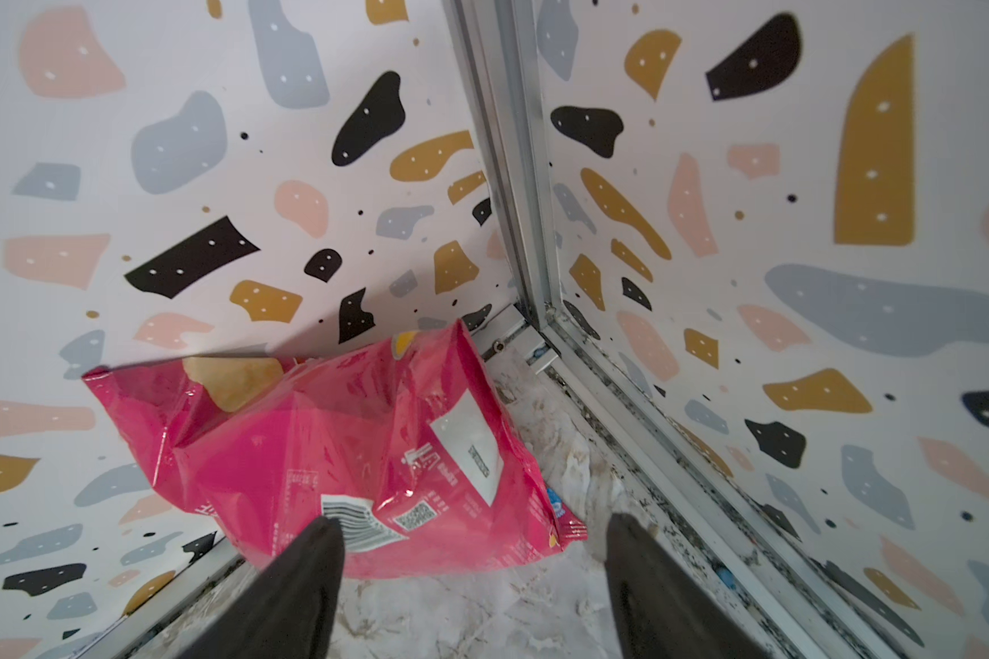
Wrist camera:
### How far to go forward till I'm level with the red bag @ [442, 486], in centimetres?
Roughly 4.5 cm ahead of the tips.

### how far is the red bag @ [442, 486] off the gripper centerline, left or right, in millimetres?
I'd say 14 mm left.

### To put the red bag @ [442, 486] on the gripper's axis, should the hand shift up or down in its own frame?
You'd move down.

